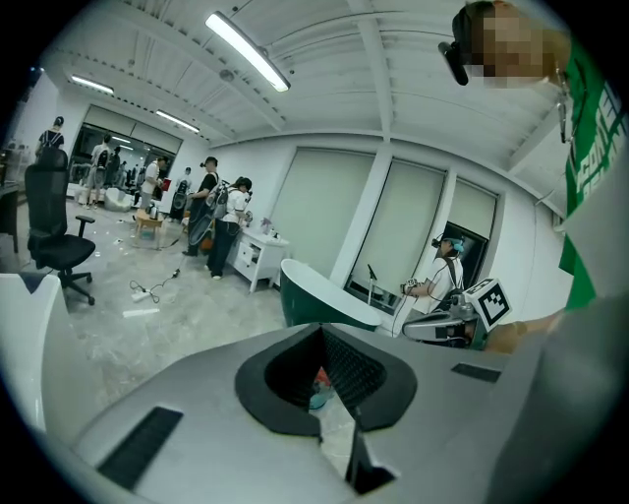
**In this photo, does the point at x=321, y=247 lie less than 13 feet from the point the shot was taken from?
Options: No | Yes**
Yes

**Camera-to-point at x=229, y=187 range?
Options: 5.9 feet | 9.1 feet**
5.9 feet

**Depth reading at the point at x=224, y=230?
Options: 2.9 feet | 1.4 feet | 6.0 feet**
6.0 feet

**Tell me the distance from the viewpoint to the point at x=433, y=213.
Options: 11.2 feet | 5.3 feet**
5.3 feet

**Please estimate how far the point at x=449, y=215 lies from the point at x=433, y=213.
Options: 0.7 feet | 0.4 feet | 0.1 feet | 0.3 feet**
0.7 feet

